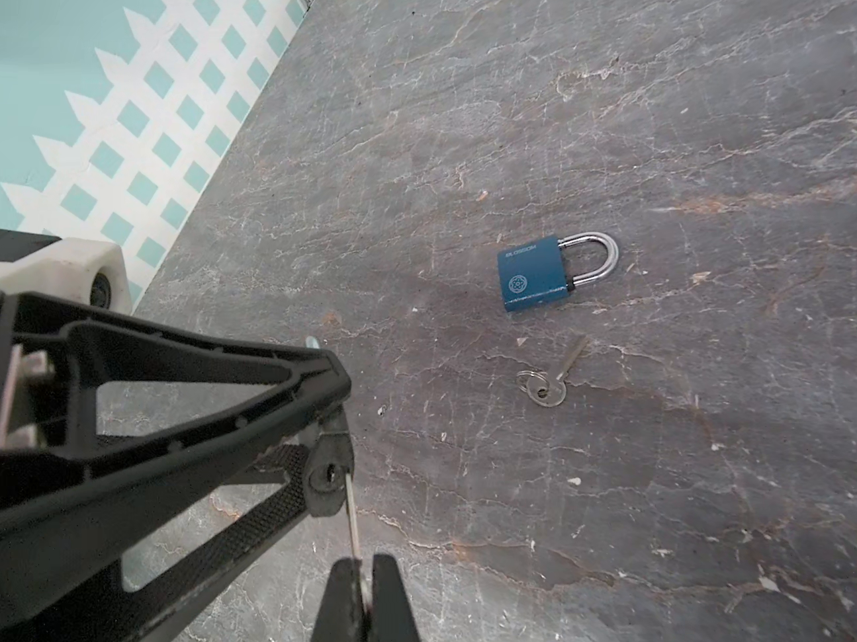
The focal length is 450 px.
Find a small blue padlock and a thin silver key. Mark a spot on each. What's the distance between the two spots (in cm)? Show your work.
Small blue padlock: at (530, 266), depth ≈ 25.4 cm
Thin silver key: at (547, 391), depth ≈ 23.4 cm
Gap in the image plane ≈ 6.4 cm
Depth gap = 25.4 − 23.4 = 2.0 cm
Straight-line distance = √(gap in the image plane² + depth gap²) = √(6.4² + 2.0²) = 6.7 cm
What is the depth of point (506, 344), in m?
0.26
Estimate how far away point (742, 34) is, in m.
0.26
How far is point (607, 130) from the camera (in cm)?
28.2
